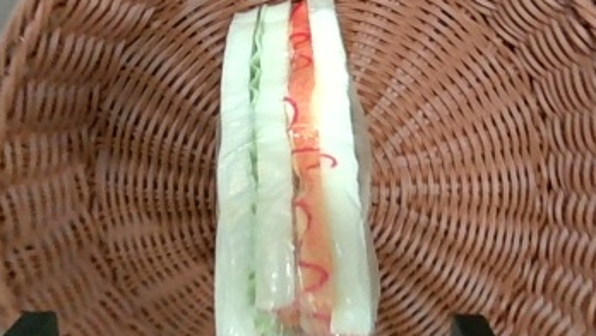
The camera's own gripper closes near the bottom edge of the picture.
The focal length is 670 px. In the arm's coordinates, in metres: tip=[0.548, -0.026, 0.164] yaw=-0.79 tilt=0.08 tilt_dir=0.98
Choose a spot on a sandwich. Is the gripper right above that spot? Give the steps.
Sandwich: at (290, 189)
Going straight down, the gripper lands at: (271, 269)
Offset right in the picture: about 0.006 m
Offset up in the picture: about 0.021 m
Picture right, in the arm's axes = (cos(yaw), sin(yaw)) = (cos(-0.79), sin(-0.79)) = (0.704, -0.710)
Picture up, in the arm's axes = (-sin(yaw), cos(yaw)) = (0.710, 0.704)
Move = offset right * picture right + offset up * picture up = 0.006 * (0.704, -0.710) + 0.021 * (0.710, 0.704) = (0.019, 0.011) m
Goal = tip + move = (0.548, -0.026) + (0.019, 0.011) = (0.567, -0.015) m
Distance to move = sqrt(0.019^2 + 0.011^2) = 0.022 m
Lined up (within 0.02 m)? 0.022 >= 0.02, so no
